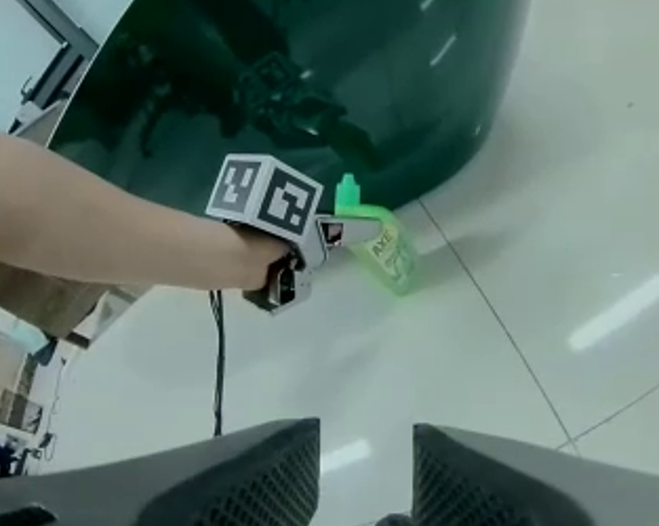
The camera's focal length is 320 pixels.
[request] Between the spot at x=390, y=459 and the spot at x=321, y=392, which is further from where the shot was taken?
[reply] spot at x=321, y=392
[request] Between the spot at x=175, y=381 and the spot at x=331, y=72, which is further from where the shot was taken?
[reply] spot at x=175, y=381
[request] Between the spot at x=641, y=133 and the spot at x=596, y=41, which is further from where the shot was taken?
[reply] spot at x=596, y=41
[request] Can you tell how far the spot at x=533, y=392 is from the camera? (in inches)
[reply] 12.9
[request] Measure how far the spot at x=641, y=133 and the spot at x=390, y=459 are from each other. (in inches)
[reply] 27.6
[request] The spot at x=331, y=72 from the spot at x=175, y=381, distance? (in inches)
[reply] 32.2
